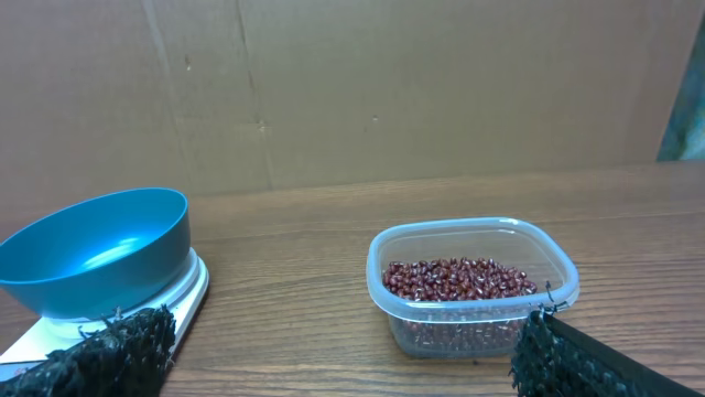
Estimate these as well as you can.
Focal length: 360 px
Need the closer of the surface at x=239, y=195 and the surface at x=617, y=243 to the camera. Answer: The surface at x=617, y=243.
From the camera's point of view, is the surface at x=342, y=326 more than 0.8 metres away? Write 1 for yes and 0 for no. Answer: 0
What is the true 3D distance from the surface at x=239, y=195 to the surface at x=360, y=179? Answer: 0.219 metres.
What is the distance between the surface at x=342, y=326 and the surface at x=617, y=243, measured point to point? Answer: 0.332 metres.
Identify the one closer to the camera: the surface at x=140, y=21 or the surface at x=614, y=331. Answer: The surface at x=614, y=331.
